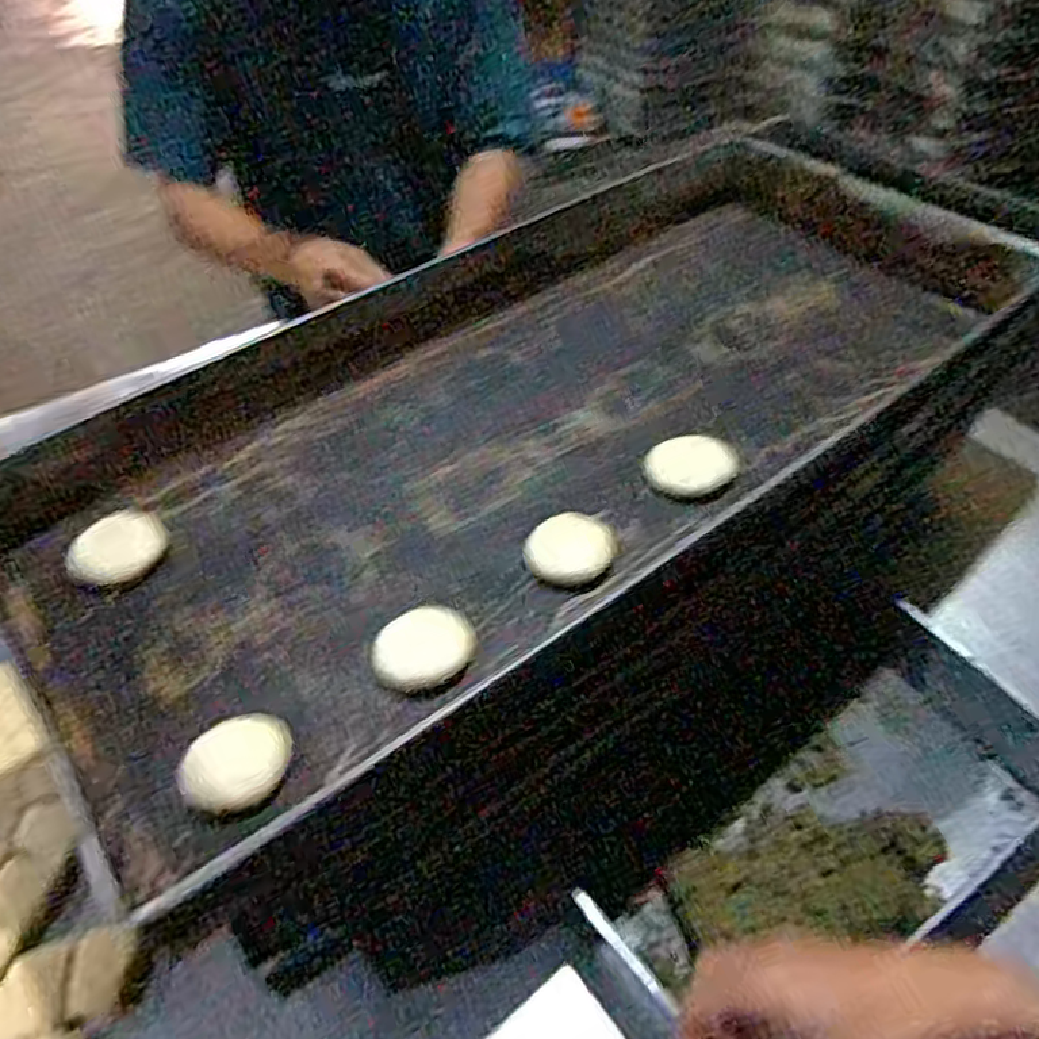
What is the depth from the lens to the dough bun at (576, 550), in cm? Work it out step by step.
Edges: (522, 549), (618, 549)
Physical size across the view ≈ 6.7 cm
Size in pixels = 618 - 522 = 96 px
Focal length ≈ 830 px
Distance from the camera = focal length × physical size / size in pixels = 830 × 6.7 / 96 = 57.9 cm
